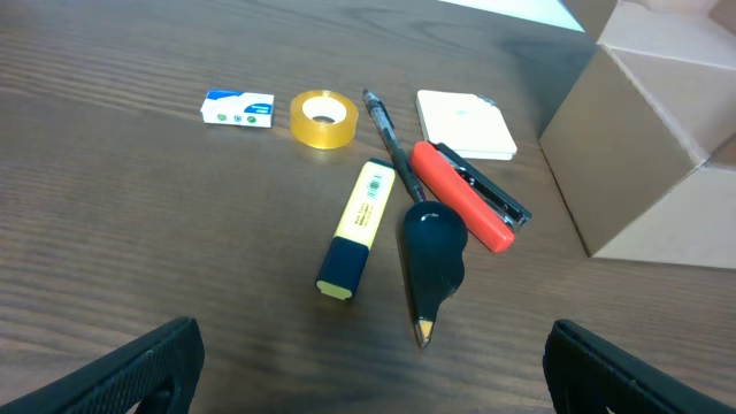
[request] To point the jaws dead-on at the black pen seen at (376,109), how much should they move horizontally and vertically in the gripper's frame?
[reply] Right: 0.5 centimeters; up: 0.4 centimeters
[request] Estimate the straight-line distance from the gripper tips to the white eraser seen at (231,107).
[reply] Roughly 25.2 centimeters
[request] the 3d offset from hand to the yellow tape roll in hand frame
[reply] Left: 3.9 centimeters; up: 0.8 centimeters; forward: 24.4 centimeters
[request] For alignment with the yellow highlighter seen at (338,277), is a left correction of the hand required? Yes or no?
[reply] Yes
[request] Distance the end effector must still advance to draw level with the black pen seen at (376,109)?
[reply] Roughly 26.7 centimeters
